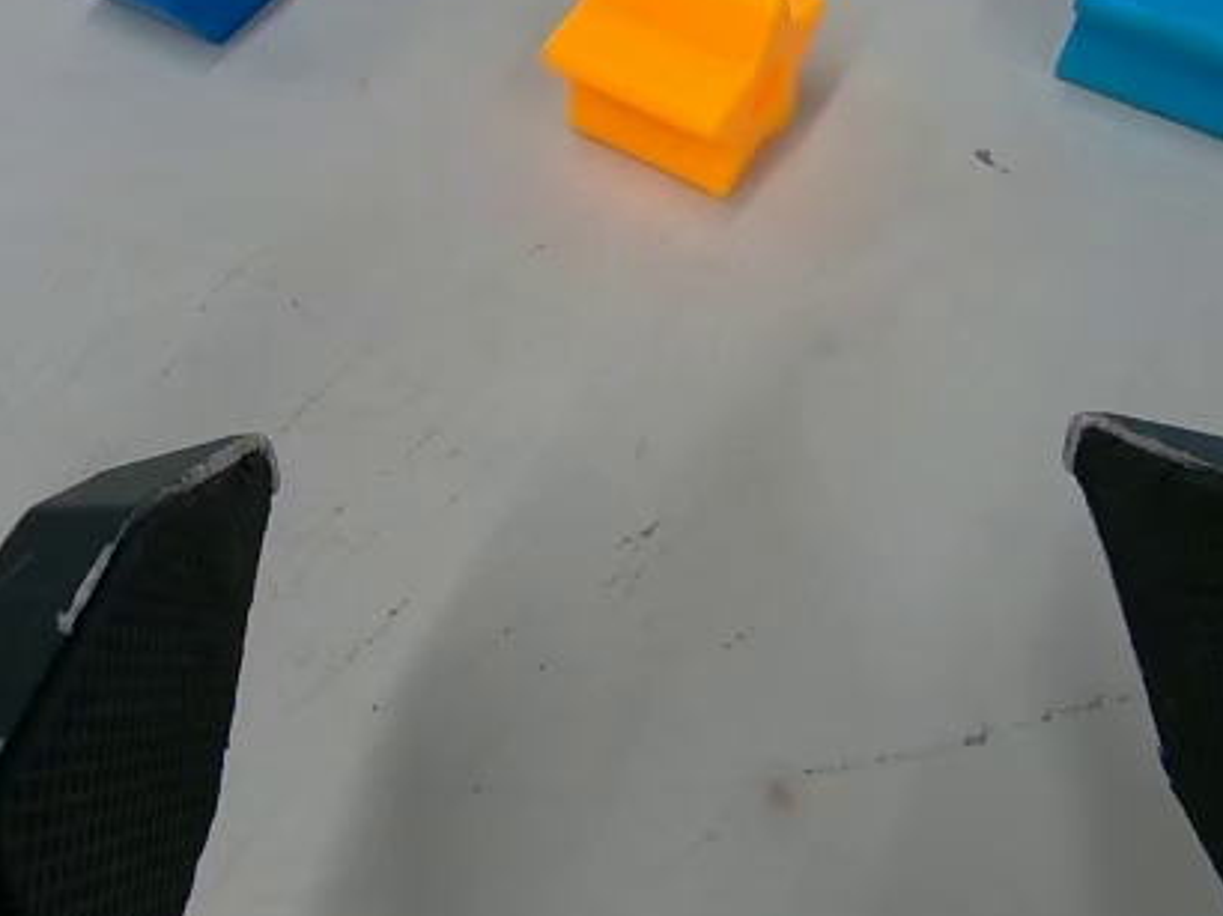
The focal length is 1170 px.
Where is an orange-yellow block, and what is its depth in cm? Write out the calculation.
Position in the image: (678, 52)
Endpoints: (577, 6), (791, 105)
Size in the image = sqrt((791 - 577)**2 + (105 - 6)**2) = 236 px
Real size ~ 3.5 cm
Depth = focal length * real size / size in the image = 1170 * 3.5 / 236 = 17.4 cm
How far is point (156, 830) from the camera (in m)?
0.074
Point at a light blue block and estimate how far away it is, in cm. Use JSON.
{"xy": [1191, 7], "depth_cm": 16.8}
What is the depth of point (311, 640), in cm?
14.2
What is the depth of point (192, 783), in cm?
8.0
